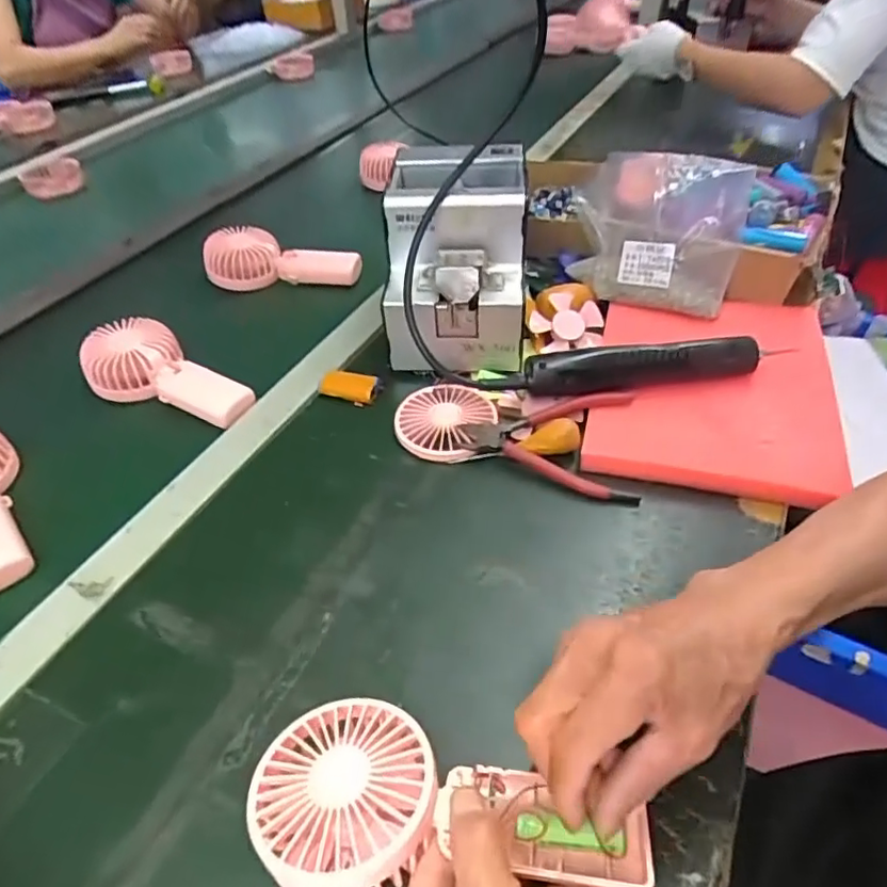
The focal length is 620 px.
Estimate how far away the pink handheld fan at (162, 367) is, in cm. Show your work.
Edges: (79, 352), (256, 397)
True size across the view ≈ 17.2 cm
Size in pixels = √((256 - 79)² + (397 - 352)²) = 183 px
Distance = focal length · true size / size in pixels = 620 · 17.2 / 183 = 58.3 cm
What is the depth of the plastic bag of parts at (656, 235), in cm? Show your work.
Edges: (576, 202), (749, 202)
True size across the view ≈ 17.3 cm
Size in pixels = 749 - 576 = 173 px
Distance = focal length · true size / size in pixels = 620 · 17.3 / 173 = 62.0 cm
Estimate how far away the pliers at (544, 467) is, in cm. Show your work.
Edges: (461, 426), (639, 504)
True size across the view ≈ 15.9 cm
Size in pixels = √((639 - 461)² + (504 - 426)²) = 194 px
Distance = focal length · true size / size in pixels = 620 · 15.9 / 194 = 50.8 cm
